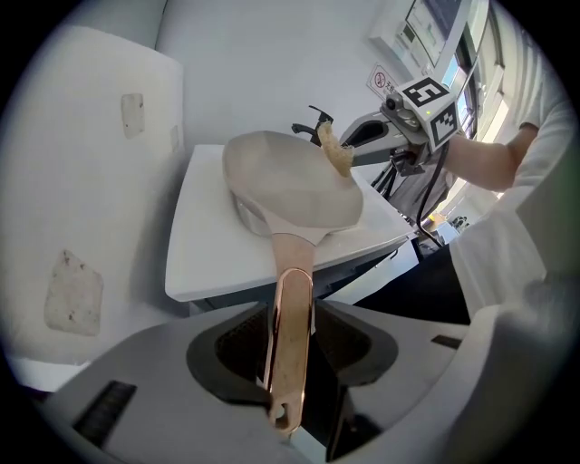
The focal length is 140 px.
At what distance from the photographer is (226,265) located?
156 millimetres

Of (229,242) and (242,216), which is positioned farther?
(242,216)

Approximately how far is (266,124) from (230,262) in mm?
438

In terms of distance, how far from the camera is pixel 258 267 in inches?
6.60

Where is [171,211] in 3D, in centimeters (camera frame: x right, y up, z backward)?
(-28.0, 5.2, -26.3)

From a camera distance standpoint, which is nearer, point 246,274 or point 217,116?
point 246,274

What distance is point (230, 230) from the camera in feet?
0.619

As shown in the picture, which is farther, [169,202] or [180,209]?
[169,202]

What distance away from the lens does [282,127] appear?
38.9 centimetres

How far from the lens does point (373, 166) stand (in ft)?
2.081

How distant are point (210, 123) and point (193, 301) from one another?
0.452 metres

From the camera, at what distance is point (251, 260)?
17.1cm

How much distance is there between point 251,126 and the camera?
0.357 metres

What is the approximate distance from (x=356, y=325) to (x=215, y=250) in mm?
169

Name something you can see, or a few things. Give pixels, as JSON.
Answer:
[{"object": "copper-coloured pan handle", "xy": [294, 273]}]

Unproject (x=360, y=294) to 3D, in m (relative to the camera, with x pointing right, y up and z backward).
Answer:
(0.639, -0.552, -1.108)

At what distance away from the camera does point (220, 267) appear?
152 millimetres

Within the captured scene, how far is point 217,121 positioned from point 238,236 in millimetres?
381
